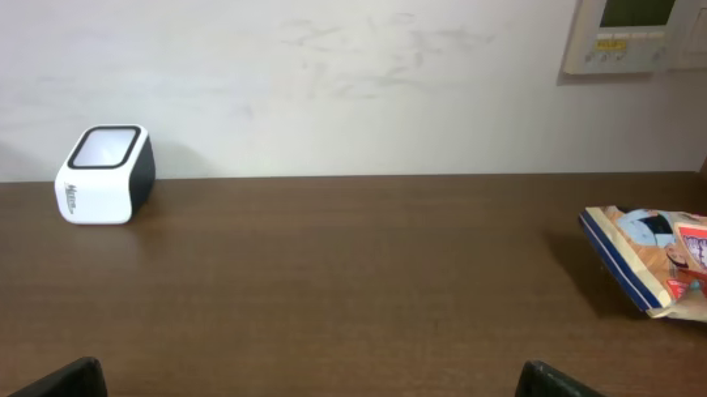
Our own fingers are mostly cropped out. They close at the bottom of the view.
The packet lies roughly 0.379 metres from the fingertips.
